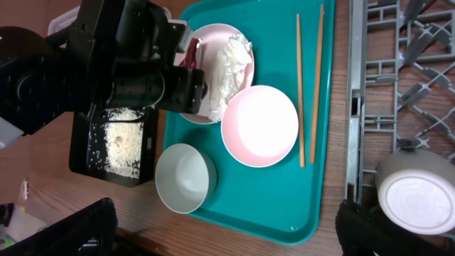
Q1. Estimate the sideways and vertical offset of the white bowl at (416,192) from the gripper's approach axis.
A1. 16.3 centimetres right, 6.0 centimetres down

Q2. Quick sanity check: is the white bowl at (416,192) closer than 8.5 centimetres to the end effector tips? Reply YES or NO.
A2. NO

